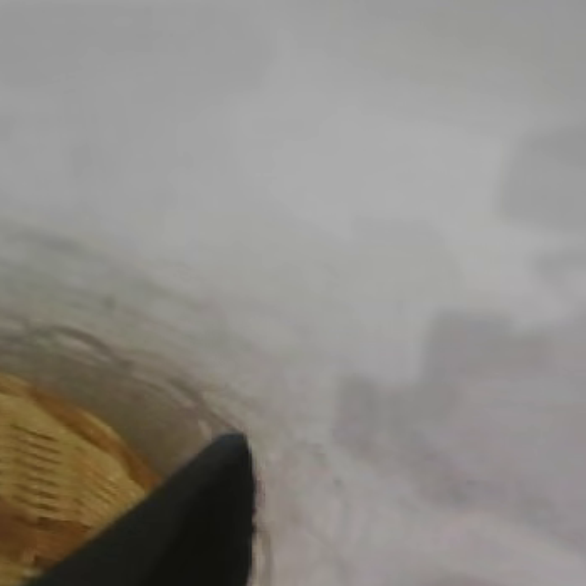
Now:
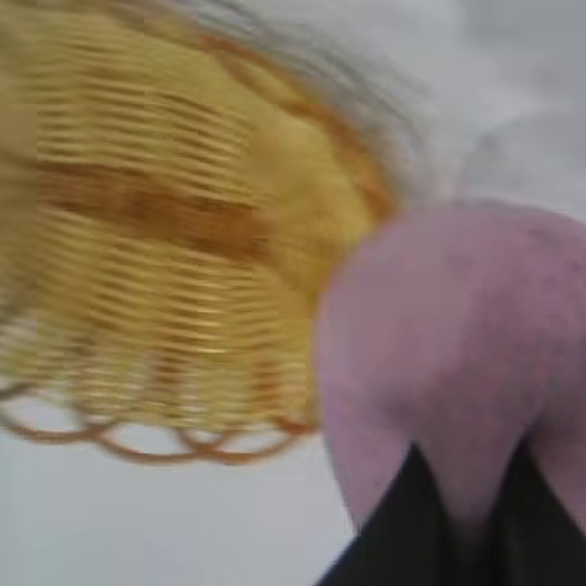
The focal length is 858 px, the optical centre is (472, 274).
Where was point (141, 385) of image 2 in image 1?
out of view
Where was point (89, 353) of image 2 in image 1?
out of view
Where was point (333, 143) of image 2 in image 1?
[132, 478]
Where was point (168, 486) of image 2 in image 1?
out of view
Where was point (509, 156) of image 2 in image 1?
[326, 466]
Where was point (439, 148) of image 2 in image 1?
[263, 460]
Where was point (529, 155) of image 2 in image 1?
[344, 464]
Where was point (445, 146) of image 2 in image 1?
[269, 458]
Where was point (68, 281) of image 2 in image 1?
out of view
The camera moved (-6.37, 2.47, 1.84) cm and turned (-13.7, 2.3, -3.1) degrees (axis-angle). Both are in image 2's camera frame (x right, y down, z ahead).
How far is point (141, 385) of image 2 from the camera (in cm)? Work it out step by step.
In image 1: out of view, so can't triangulate
Depth by eye ≈ 24.4 cm
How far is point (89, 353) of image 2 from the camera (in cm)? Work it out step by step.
In image 1: out of view, so can't triangulate
Depth by eye ≈ 24.8 cm
